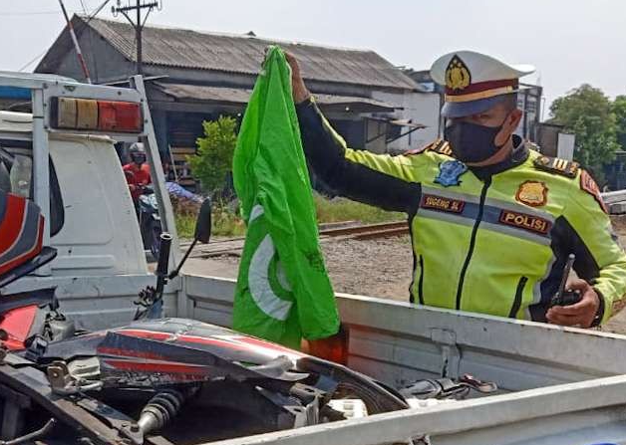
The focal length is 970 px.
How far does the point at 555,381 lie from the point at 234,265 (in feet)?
37.2

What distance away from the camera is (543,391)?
2.19m

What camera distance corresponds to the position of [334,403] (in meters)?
2.45

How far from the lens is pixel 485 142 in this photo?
12.4ft

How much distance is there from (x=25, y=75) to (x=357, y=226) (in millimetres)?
16550

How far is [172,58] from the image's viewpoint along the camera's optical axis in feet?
101

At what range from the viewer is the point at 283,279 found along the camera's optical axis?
3387 millimetres

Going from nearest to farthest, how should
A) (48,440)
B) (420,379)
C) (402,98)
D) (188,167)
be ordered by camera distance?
1. (48,440)
2. (420,379)
3. (188,167)
4. (402,98)

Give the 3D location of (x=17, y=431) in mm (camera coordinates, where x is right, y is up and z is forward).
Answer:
(-761, -538, 2422)

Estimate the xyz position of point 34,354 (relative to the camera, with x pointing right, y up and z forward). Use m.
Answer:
(-0.77, -0.36, 2.62)

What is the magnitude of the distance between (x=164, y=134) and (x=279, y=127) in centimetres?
2548

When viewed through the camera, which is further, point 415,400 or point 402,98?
point 402,98

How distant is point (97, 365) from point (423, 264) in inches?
63.8

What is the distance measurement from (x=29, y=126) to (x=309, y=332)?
1605mm

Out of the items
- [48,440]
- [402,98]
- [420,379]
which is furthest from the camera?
[402,98]

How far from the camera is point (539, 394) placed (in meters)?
2.16

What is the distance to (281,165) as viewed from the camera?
3.38 meters

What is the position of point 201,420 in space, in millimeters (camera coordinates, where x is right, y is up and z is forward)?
(-305, -546, 2633)

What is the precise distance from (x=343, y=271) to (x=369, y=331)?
11.0 m

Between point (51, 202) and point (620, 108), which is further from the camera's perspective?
point (620, 108)

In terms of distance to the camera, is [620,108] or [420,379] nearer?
[420,379]

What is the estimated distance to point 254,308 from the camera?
3.39 meters

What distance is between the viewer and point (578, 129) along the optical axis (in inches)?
1763
